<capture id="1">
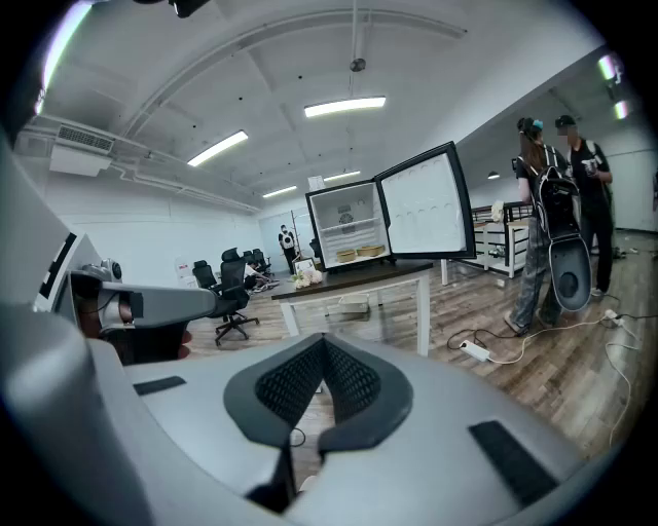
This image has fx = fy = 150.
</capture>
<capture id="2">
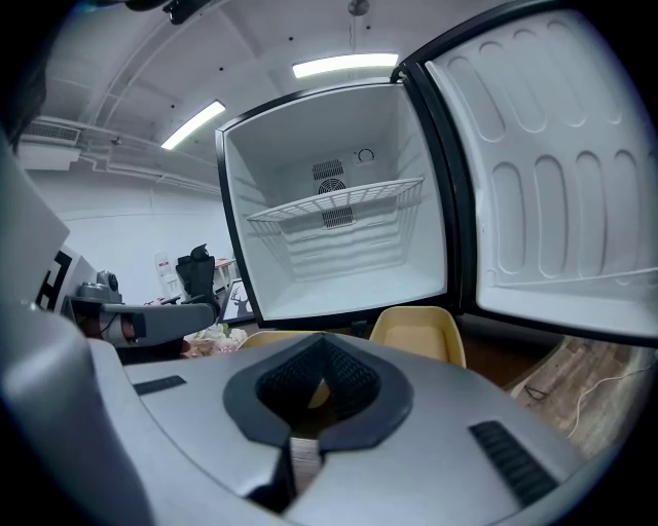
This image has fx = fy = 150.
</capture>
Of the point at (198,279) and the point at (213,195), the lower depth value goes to the point at (198,279).
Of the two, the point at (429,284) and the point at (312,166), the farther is the point at (312,166).
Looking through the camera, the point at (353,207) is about 45cm away.
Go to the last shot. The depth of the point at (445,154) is 17cm.
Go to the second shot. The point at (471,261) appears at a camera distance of 19cm.
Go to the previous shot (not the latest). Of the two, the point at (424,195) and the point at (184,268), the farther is the point at (184,268).
